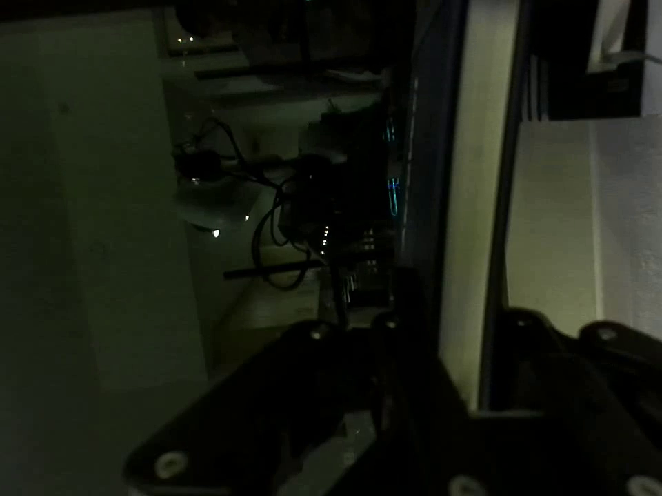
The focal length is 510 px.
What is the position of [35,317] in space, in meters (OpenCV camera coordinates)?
(-2.076, 0.493, 3.620)

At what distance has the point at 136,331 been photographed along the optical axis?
417.6 centimetres

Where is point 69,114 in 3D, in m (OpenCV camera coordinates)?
(-2.045, -1.051, 4.025)

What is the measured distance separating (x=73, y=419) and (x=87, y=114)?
2.339m

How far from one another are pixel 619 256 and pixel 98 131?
14.357 ft

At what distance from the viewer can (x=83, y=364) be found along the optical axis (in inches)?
159.46

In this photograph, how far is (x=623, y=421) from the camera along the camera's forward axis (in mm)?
84

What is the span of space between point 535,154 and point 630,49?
12.8 cm

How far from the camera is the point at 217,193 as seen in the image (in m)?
2.111

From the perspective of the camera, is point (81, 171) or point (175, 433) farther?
point (81, 171)

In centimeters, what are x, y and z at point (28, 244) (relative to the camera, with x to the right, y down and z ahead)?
(-214.1, -2.7, 365.1)

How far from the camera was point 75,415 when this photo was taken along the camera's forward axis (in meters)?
3.859

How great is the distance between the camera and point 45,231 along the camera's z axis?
3820 millimetres

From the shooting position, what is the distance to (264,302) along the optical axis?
4725mm

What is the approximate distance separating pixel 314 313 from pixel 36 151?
8.500ft

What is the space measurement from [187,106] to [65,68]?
942 mm

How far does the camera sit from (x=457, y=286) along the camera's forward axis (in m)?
0.133

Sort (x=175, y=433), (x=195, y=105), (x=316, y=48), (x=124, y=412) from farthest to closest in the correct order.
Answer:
(x=195, y=105) → (x=124, y=412) → (x=316, y=48) → (x=175, y=433)

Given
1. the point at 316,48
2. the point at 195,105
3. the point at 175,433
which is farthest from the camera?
the point at 195,105

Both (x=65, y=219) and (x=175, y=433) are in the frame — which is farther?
(x=65, y=219)

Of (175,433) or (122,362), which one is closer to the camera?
(175,433)

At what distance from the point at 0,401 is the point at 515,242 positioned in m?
3.742

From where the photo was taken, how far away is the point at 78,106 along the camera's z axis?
402.6 cm
